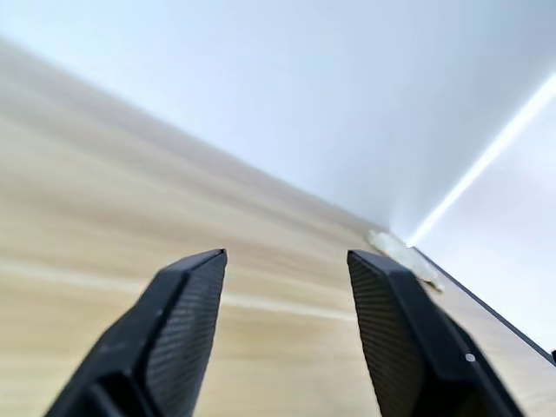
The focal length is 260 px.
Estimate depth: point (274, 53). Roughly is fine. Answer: 470 mm
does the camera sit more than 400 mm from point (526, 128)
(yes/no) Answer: yes
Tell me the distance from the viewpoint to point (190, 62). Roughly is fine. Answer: 440 mm
